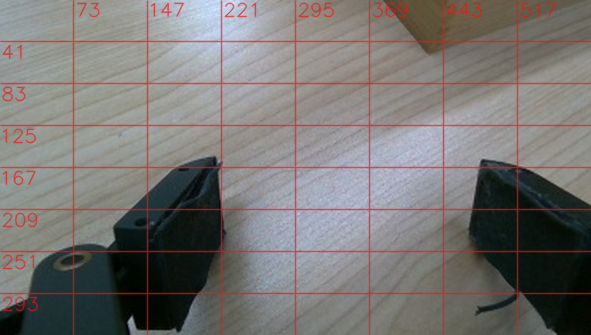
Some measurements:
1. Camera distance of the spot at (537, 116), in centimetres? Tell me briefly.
Roughly 12.0 centimeters.
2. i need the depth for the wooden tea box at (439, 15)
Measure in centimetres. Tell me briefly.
About 12.3 centimeters from the camera.
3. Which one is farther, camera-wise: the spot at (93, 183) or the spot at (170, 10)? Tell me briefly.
It would be the spot at (170, 10).
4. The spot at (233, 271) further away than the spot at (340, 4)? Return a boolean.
False
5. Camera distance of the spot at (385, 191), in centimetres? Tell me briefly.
10.9 centimeters.
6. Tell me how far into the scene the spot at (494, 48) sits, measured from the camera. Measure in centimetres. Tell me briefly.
I'd estimate 13.5 centimeters.
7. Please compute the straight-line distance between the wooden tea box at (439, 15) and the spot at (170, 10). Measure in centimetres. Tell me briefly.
roughly 10.9 centimeters
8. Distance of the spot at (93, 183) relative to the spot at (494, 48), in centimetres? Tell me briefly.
The distance is about 15.5 centimeters.
